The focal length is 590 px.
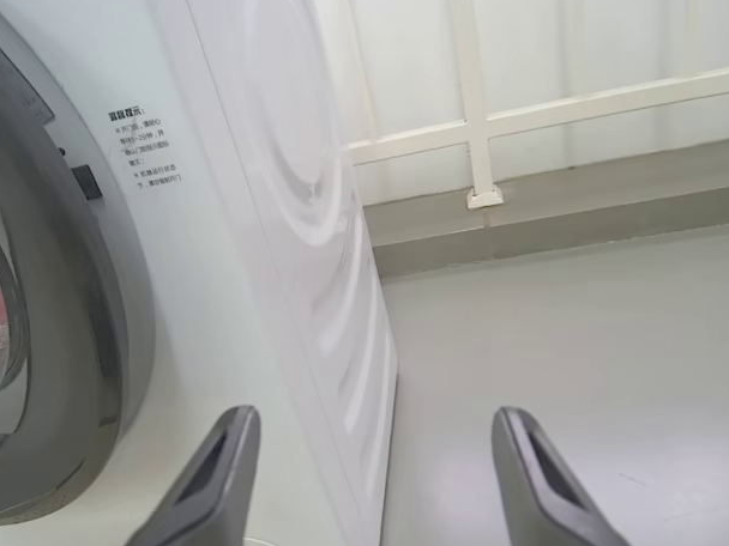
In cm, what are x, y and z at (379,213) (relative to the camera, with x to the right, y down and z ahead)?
(3.3, -12.5, 129.4)

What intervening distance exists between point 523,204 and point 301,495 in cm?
86.2

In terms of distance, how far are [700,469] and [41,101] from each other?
702 mm

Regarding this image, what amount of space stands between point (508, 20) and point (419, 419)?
777 millimetres

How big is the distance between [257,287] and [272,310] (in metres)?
0.03

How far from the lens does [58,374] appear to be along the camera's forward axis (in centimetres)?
37.7

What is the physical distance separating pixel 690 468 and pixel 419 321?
50.1 centimetres

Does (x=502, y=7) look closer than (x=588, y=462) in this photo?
No

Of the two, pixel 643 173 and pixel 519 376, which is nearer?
pixel 519 376

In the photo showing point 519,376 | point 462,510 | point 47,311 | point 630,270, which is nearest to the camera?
point 47,311

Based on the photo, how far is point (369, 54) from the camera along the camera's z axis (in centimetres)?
116.5

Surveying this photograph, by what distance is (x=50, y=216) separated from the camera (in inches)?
12.76

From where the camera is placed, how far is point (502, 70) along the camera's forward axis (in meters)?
1.18

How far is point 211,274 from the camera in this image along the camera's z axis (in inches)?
15.36

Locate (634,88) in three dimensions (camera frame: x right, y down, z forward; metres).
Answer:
(0.499, -0.339, 1.118)

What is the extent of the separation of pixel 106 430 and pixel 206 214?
0.17m

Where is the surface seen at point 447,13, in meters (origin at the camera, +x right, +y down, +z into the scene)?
(0.153, -0.473, 1.121)

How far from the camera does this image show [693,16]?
1.09m

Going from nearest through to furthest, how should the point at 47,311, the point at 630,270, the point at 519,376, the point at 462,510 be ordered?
the point at 47,311 < the point at 462,510 < the point at 519,376 < the point at 630,270

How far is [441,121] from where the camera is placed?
1.21m

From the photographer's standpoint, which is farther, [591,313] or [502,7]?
[502,7]

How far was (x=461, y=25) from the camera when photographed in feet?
3.54

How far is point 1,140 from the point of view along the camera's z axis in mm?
306
